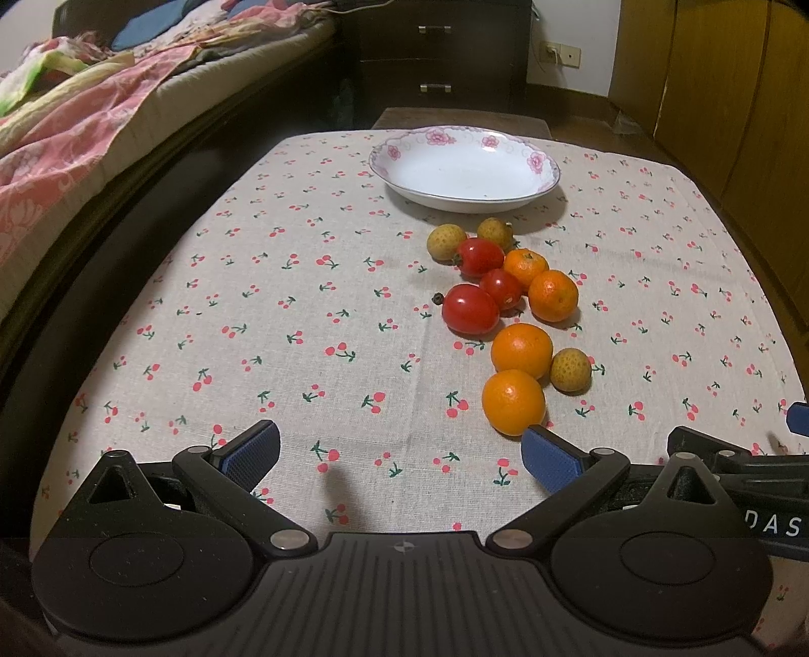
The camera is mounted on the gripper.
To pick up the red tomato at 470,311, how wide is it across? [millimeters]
That'd be about 35 mm.

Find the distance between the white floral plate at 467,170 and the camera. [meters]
The white floral plate at 467,170 sits about 0.372 m away.

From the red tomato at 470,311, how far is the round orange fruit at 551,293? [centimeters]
Approximately 5.6 cm.

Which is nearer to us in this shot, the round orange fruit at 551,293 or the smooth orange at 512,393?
The smooth orange is nearer the lens.

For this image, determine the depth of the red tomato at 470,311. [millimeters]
Somewhere near 223 mm.

